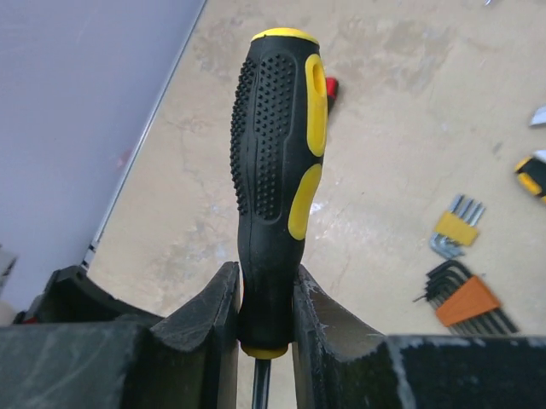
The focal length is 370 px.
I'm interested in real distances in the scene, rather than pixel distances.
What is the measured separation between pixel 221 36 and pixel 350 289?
421mm

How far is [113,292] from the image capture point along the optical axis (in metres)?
0.56

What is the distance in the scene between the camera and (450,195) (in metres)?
0.35

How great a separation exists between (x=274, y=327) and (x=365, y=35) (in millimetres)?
419

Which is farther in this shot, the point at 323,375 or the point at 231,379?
the point at 231,379

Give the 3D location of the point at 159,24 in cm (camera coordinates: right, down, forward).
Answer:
(-19.0, -30.1, 61.8)

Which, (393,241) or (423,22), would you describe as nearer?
(393,241)

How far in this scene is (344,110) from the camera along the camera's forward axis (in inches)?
17.03

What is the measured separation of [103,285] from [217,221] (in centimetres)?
23.6

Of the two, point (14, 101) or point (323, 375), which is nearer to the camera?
point (323, 375)

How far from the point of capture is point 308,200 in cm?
11.8

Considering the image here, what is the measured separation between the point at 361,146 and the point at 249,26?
268 millimetres

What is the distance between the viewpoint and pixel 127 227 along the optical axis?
1.890 ft

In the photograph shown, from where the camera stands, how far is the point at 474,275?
12.76 inches

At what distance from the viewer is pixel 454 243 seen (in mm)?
340

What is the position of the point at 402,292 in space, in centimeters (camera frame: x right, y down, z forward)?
(12.5, 8.6, 35.8)

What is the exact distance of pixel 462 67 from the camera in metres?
0.38

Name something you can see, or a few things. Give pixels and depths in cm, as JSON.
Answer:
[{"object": "yellow-black screwdriver handle", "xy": [276, 153], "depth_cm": 11.2}]
